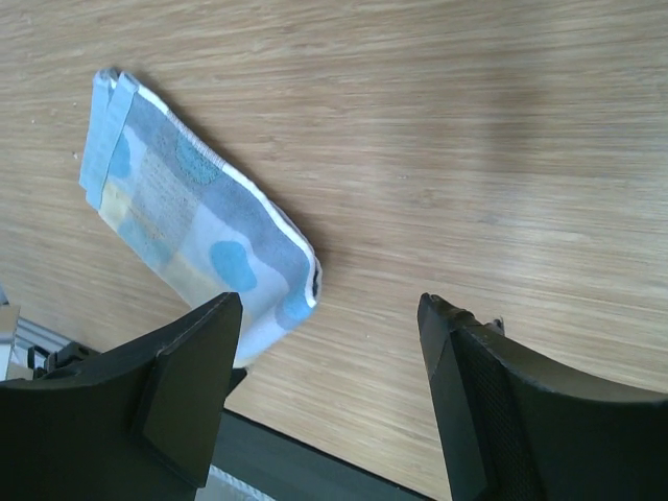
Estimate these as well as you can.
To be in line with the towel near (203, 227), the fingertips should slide 99 mm to the left.
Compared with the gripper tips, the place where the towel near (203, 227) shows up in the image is higher.
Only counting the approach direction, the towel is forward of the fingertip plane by 130 mm.
